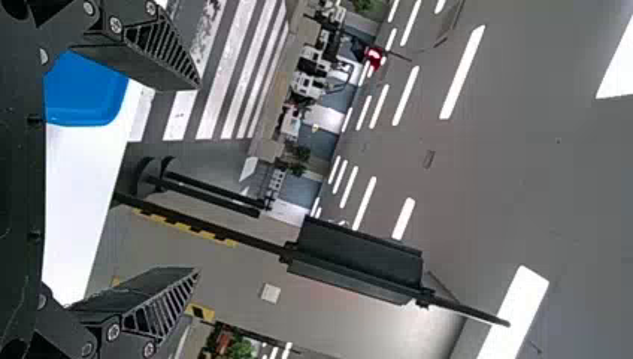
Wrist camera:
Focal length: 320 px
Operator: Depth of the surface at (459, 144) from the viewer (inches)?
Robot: 142.1 in.
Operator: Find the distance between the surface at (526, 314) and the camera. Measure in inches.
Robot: 78.4 in.
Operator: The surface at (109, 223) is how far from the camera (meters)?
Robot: 2.081 m.
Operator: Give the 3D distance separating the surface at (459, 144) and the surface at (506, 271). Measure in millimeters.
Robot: 1702 mm.
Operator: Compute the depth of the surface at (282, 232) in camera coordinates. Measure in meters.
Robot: 2.584 m.
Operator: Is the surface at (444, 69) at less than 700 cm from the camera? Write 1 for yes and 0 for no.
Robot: 1
